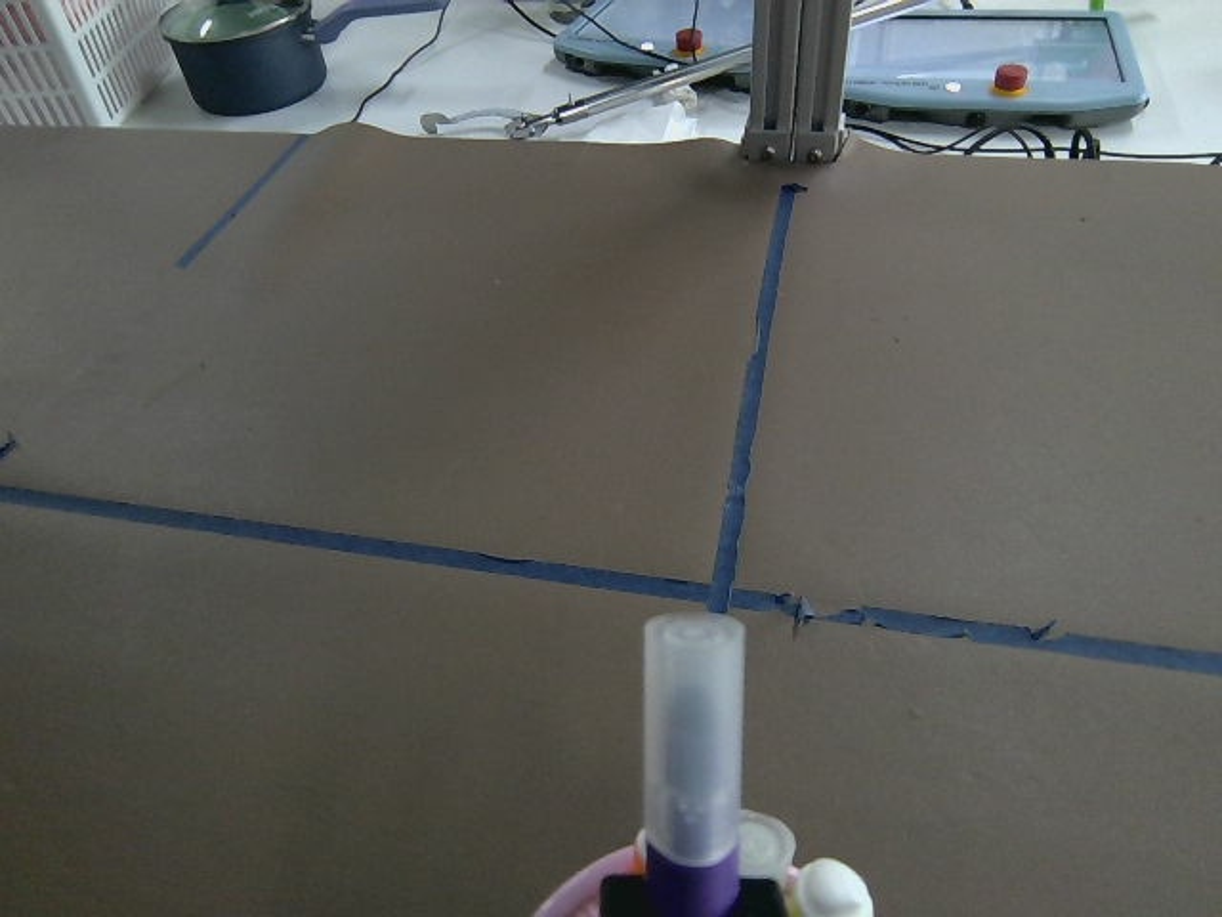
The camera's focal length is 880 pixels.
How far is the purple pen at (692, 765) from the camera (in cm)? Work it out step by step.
Physical size ≈ 1.5 cm
Endpoints: (644, 765), (739, 765)
Size in pixels = 739 - 644 = 95 px
Distance from the camera = focal length · physical size / size in pixels = 880 · 1.5 / 95 = 13.9 cm
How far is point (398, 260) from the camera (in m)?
0.583
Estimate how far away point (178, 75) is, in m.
1.073
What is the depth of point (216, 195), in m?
0.665
